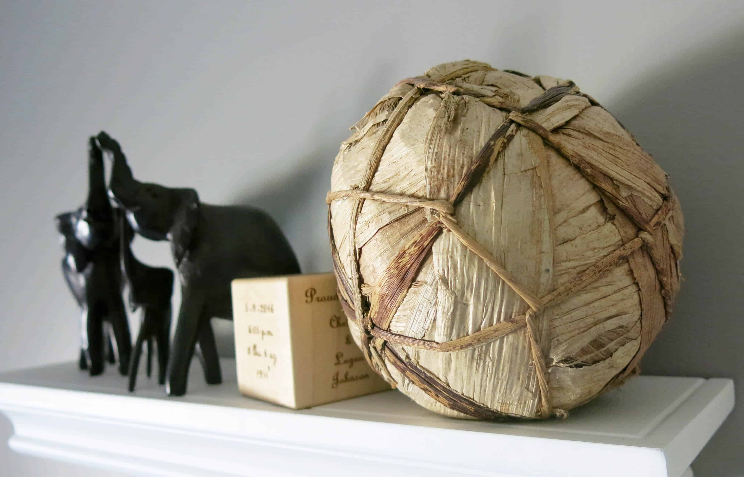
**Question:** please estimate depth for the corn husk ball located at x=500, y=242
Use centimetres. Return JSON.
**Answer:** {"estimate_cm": 33.2}

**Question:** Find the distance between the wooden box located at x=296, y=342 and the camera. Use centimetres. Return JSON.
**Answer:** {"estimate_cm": 42.5}

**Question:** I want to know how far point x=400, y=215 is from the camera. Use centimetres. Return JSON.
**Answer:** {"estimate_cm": 35.0}

